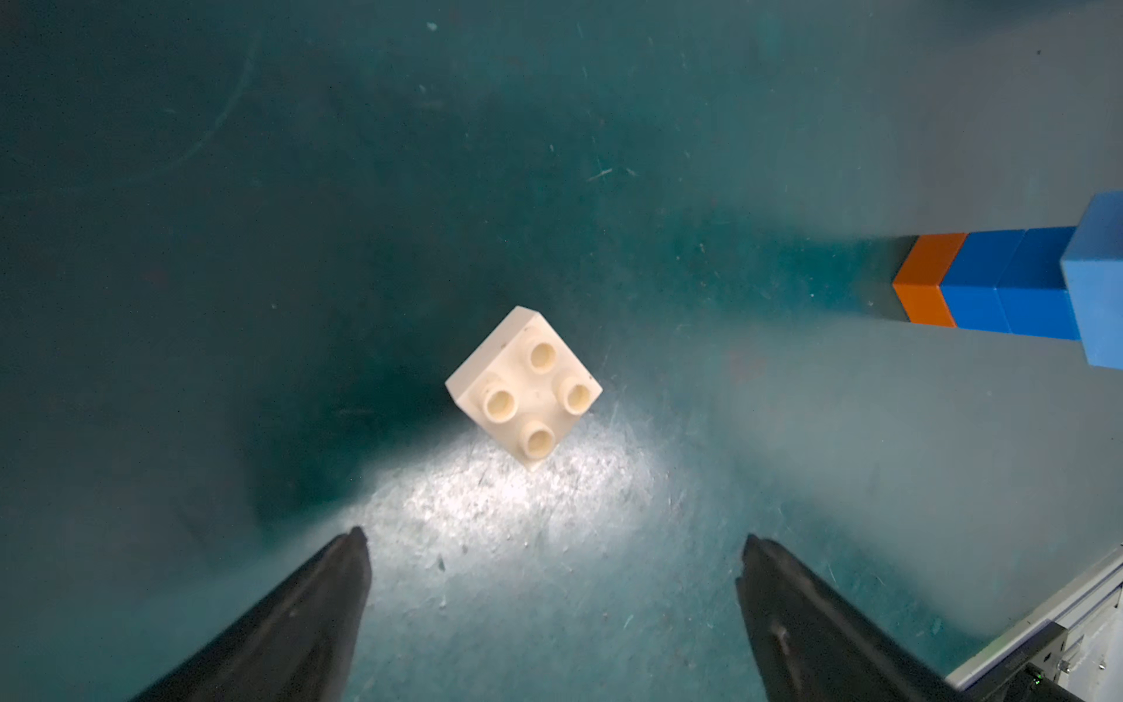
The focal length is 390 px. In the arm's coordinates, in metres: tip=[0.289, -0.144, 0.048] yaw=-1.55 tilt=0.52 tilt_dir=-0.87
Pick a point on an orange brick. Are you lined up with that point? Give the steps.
Orange brick: at (933, 252)
Spot straight below the gripper: (509, 487)
Error right in the picture ~ 0.211 m
Error up in the picture ~ 0.075 m
Picture right, in the arm's axes = (cos(yaw), sin(yaw)) = (cos(-1.55), sin(-1.55)) = (0.021, -1.000)
Picture up, in the arm's axes = (-sin(yaw), cos(yaw)) = (1.000, 0.021)
Move = error right * picture right + error up * picture up = 0.211 * (0.021, -1.000) + 0.075 * (1.000, 0.021) = (0.079, -0.209) m
Target = tip + move = (0.289, -0.144) + (0.079, -0.209) = (0.368, -0.353) m
Length of the move = sqrt(0.079**2 + (-0.209)**2) = 0.223 m
Lined up (within 0.02 m)? 0.223 >= 0.02, so no
